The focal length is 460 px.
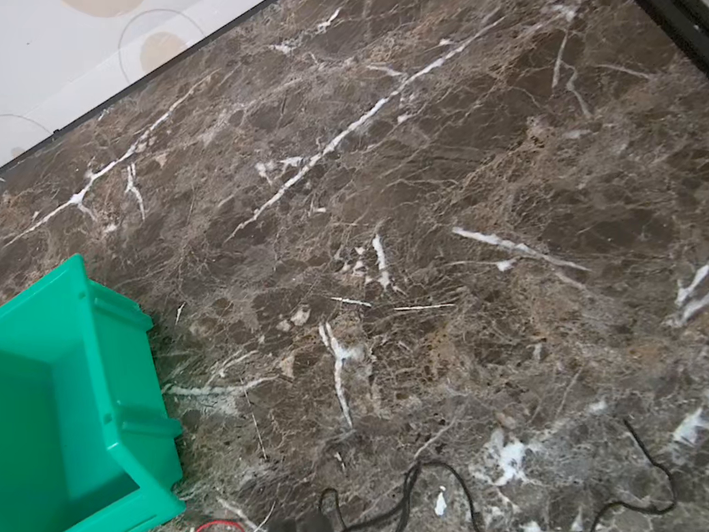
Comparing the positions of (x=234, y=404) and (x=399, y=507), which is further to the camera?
(x=234, y=404)

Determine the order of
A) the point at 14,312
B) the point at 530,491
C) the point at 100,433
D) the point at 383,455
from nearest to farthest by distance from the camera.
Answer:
1. the point at 530,491
2. the point at 383,455
3. the point at 14,312
4. the point at 100,433

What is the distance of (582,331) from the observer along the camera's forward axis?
0.950 ft

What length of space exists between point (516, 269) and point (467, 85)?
0.146 m

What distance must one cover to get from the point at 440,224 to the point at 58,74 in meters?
0.456

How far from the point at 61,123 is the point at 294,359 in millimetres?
439

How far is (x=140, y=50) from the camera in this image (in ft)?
1.636

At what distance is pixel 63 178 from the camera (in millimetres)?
466

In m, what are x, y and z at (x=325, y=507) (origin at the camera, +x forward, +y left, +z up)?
(0.288, 0.020, -0.145)

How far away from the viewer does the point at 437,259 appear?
32.8cm

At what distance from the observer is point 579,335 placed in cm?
28.9

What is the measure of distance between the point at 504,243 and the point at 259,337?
184mm

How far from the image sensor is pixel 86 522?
0.902 feet

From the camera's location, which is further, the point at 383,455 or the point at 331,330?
the point at 331,330

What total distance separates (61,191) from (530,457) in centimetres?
48.9

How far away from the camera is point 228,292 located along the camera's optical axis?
361mm

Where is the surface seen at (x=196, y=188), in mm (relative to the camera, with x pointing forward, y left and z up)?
(409, 147, 66)

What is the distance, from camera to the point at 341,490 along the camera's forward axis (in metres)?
0.290

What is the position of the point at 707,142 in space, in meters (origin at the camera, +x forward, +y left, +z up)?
(0.310, -0.213, 0.070)

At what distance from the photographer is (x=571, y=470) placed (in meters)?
0.266

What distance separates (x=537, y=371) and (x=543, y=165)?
0.133m

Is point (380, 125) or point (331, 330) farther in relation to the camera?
point (380, 125)

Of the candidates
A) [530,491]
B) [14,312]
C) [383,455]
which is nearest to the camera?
[530,491]
